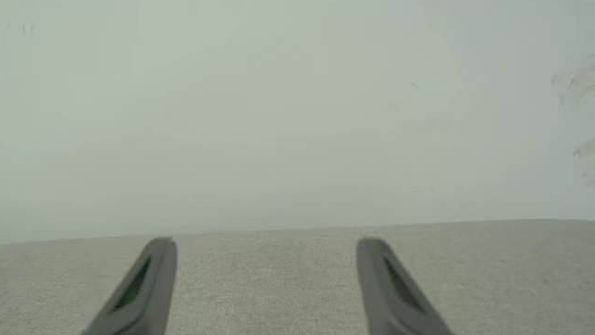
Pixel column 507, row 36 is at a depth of 60cm.
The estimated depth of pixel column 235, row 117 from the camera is 65cm.
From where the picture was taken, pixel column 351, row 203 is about 68cm away.
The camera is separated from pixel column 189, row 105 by 64cm.
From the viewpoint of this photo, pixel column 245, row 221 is 69cm away.
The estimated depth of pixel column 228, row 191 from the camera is 68cm.
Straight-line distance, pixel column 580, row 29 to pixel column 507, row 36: 9cm.
